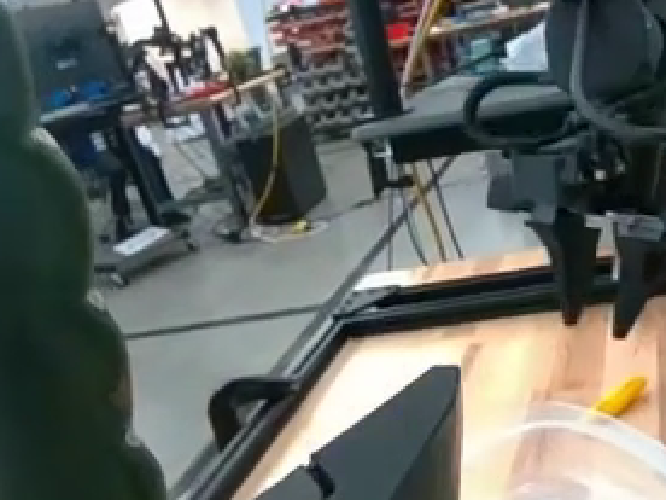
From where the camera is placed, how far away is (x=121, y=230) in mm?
4515

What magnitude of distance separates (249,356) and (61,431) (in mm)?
2681

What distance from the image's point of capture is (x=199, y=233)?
440.7 centimetres

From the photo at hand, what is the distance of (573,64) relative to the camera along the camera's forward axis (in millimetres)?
449

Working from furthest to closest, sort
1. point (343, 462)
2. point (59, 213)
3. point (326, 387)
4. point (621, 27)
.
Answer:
point (326, 387), point (621, 27), point (59, 213), point (343, 462)

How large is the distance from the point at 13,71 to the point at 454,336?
62.9 cm

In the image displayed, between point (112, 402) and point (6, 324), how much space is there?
0.090 feet

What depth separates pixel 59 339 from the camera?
0.182 m

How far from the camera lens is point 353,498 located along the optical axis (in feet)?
0.224

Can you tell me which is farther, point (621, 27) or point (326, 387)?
point (326, 387)

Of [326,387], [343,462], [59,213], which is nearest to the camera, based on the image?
[343,462]

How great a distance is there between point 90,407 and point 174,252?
424.6cm

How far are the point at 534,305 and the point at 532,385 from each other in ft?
0.484

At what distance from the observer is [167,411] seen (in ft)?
8.573

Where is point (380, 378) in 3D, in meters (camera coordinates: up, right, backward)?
(-0.118, 0.046, -0.727)

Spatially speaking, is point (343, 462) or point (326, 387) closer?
point (343, 462)

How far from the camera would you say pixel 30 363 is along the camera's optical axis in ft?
0.598

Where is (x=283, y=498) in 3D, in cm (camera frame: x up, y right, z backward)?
(-2.2, -0.4, -7.0)

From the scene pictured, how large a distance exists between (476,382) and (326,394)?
0.146 meters

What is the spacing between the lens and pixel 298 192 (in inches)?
162.32

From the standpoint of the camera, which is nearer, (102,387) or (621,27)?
(102,387)

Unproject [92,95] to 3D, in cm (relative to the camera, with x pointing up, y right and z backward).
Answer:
(76.4, -114.8, -422.7)

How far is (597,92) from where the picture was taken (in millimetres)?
442
